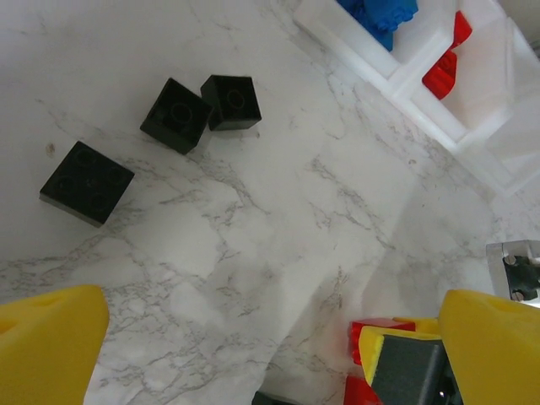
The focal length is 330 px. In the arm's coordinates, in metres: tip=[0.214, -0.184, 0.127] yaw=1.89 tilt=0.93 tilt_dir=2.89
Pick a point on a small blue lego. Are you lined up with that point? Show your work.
Small blue lego: at (386, 14)
Going straight down, the gripper lands at: (151, 288)
Error right in the picture ≈ 0.166 m
Error up in the picture ≈ 0.235 m
Picture right, in the arm's axes = (cos(yaw), sin(yaw)) = (cos(1.89), sin(1.89)) = (-0.314, 0.949)
Picture up, in the arm's axes = (-sin(yaw), cos(yaw)) = (-0.949, -0.314)
Move = error right * picture right + error up * picture up = 0.166 * (-0.314, 0.949) + 0.235 * (-0.949, -0.314) = (-0.275, 0.084) m
New position = tip + move = (0.214, -0.184) + (-0.275, 0.084) = (-0.061, -0.100) m
Length of the move = sqrt((-0.275)^2 + 0.084^2) = 0.288 m
Lined up (within 0.02 m)? 0.288 >= 0.02, so no
